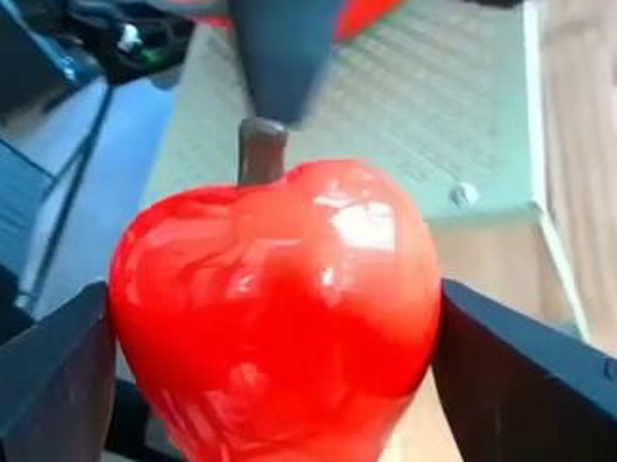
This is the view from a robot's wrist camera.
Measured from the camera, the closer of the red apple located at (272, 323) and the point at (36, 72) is the red apple located at (272, 323).
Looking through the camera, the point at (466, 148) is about 0.284 m away.
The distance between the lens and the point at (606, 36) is 0.464 m.
